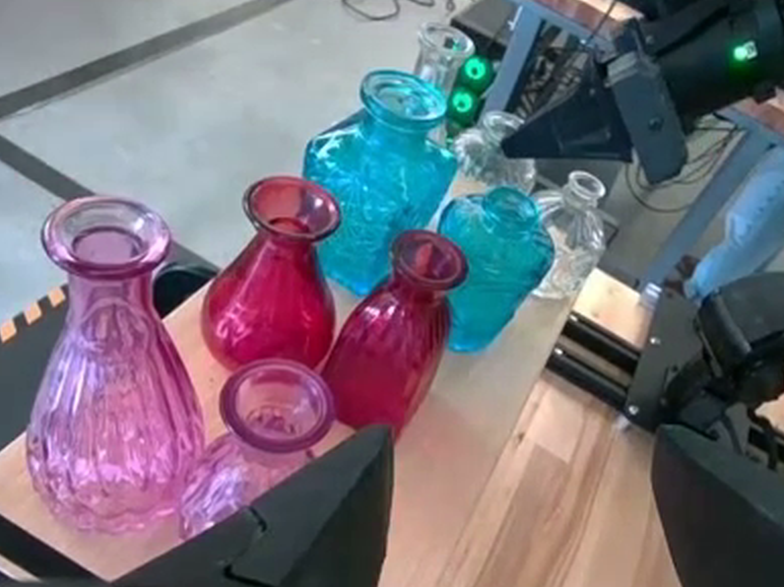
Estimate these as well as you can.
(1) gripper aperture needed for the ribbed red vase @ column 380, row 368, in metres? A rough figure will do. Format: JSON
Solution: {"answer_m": 0.05}
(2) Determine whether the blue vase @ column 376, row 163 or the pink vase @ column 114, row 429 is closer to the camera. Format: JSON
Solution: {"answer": "pink vase"}
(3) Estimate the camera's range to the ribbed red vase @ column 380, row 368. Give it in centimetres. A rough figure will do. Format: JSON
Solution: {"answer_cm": 32}
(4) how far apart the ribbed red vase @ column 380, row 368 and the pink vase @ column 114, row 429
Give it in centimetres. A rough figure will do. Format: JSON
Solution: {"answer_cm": 12}
